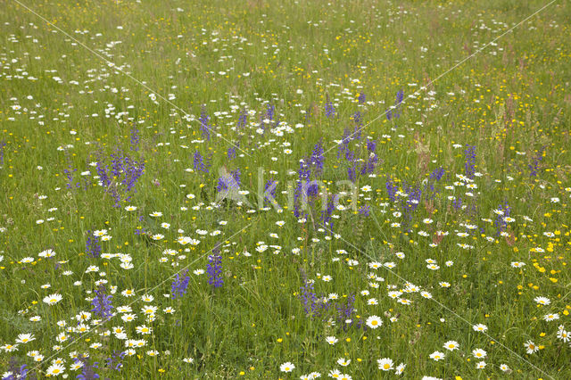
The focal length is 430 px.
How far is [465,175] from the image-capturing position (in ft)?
15.3

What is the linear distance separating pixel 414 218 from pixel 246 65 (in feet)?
15.2

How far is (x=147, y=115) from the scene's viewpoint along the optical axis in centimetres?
577

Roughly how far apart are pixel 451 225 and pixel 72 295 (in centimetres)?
309

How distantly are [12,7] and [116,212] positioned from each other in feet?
27.8

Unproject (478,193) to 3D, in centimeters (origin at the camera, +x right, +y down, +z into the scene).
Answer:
(175, 3, 392)

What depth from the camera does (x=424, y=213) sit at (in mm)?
3994

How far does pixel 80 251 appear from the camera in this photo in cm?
345

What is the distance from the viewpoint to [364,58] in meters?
8.35

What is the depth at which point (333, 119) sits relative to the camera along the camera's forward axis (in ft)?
18.9

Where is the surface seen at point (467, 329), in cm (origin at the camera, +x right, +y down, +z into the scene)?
(120, 92, 284)

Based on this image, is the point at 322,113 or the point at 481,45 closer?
the point at 322,113

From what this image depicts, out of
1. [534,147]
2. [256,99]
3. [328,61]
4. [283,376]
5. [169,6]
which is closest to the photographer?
[283,376]

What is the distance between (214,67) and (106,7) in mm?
4729

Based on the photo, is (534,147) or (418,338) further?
(534,147)

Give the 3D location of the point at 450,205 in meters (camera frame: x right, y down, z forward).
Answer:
(1.44, 0.14, 3.78)

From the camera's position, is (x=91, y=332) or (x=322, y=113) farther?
(x=322, y=113)

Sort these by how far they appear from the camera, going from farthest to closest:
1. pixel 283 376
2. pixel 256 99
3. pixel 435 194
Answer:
1. pixel 256 99
2. pixel 435 194
3. pixel 283 376

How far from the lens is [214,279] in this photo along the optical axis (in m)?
3.03

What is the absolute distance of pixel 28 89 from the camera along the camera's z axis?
21.2ft

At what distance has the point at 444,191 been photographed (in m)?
4.34

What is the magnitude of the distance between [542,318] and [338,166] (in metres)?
2.46

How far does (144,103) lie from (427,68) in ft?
16.5
